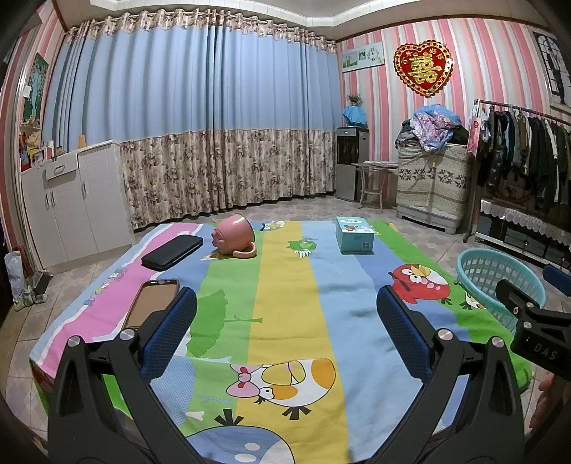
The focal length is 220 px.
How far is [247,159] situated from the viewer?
2509 millimetres

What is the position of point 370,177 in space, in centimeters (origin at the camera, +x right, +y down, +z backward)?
(112.4, -65.5, -269.9)

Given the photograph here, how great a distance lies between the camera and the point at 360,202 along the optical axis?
8.801 ft

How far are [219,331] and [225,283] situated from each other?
0.109 metres

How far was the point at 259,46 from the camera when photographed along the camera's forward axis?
2076 millimetres

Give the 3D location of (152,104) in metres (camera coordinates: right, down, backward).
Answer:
(-1.361, -1.259, -1.695)

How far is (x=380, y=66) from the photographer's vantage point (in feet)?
7.235

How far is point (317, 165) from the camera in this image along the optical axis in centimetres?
299.9

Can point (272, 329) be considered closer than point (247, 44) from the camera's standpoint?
Yes

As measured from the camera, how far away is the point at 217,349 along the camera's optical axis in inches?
8.68

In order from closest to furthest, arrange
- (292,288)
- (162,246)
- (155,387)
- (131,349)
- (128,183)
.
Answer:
(131,349)
(155,387)
(292,288)
(162,246)
(128,183)

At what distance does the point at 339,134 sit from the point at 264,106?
1117mm

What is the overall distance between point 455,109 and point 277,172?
7.768 feet

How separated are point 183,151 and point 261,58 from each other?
1.519m

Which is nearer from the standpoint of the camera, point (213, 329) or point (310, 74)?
point (213, 329)

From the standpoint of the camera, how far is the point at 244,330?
25.3 cm

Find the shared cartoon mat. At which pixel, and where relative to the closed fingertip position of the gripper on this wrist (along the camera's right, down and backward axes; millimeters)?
[286,293], offset (1, 66, -197)

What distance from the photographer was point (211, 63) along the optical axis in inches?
73.05
